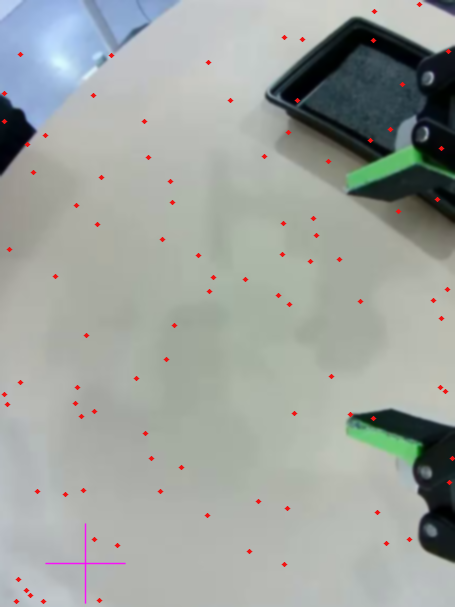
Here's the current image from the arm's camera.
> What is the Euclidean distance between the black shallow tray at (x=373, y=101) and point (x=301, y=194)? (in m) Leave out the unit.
0.104
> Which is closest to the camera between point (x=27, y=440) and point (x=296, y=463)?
point (x=296, y=463)
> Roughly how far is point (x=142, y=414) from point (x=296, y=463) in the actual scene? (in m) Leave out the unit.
0.111
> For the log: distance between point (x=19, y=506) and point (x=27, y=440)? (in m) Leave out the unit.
0.063
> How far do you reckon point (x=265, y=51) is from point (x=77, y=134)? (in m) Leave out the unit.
0.193
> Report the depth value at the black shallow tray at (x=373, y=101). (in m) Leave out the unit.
0.262
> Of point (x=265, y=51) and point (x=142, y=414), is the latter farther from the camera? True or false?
False.
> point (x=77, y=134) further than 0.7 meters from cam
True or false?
False.
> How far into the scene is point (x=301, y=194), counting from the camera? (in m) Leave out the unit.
0.267
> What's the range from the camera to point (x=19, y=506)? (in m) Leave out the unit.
0.259
